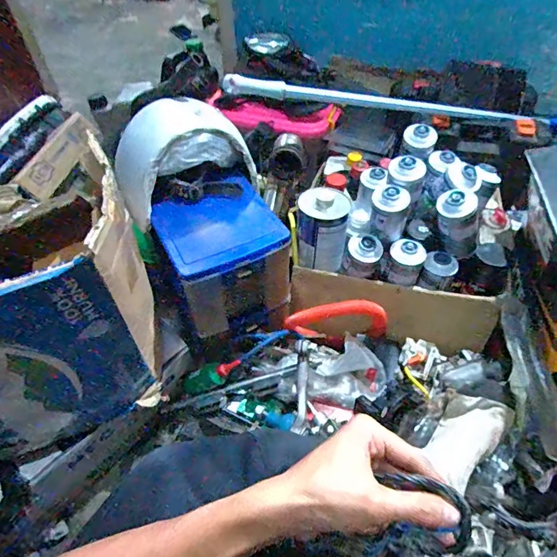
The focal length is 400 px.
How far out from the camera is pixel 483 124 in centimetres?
90.0

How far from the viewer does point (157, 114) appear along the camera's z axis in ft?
2.110

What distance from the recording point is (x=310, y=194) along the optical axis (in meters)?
0.765

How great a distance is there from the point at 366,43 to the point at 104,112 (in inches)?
26.78

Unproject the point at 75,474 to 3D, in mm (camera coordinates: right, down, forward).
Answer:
(-306, 295, 598)

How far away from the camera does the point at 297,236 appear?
2.578 ft

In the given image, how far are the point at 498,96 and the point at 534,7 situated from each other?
8.07 inches

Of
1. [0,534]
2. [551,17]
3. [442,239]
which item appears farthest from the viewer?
[551,17]

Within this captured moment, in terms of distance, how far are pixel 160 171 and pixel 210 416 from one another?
1.365 feet

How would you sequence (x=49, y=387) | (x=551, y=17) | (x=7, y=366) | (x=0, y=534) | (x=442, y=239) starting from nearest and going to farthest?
1. (x=7, y=366)
2. (x=49, y=387)
3. (x=0, y=534)
4. (x=442, y=239)
5. (x=551, y=17)

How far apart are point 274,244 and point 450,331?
0.405 metres

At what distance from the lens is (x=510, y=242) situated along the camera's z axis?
0.753m

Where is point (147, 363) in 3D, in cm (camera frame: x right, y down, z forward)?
(-19.0, 12.4, 57.7)

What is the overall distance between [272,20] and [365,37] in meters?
0.246

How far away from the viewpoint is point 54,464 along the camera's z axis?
57.7cm

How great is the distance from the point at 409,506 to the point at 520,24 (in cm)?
113.3

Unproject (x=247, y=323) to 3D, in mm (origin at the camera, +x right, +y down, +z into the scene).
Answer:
(-55, 79, 701)

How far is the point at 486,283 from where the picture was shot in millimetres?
736

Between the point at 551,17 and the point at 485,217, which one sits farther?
the point at 551,17

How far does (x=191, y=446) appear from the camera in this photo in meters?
0.671

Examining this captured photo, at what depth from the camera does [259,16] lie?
1.043m

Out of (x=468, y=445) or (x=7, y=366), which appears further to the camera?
(x=468, y=445)
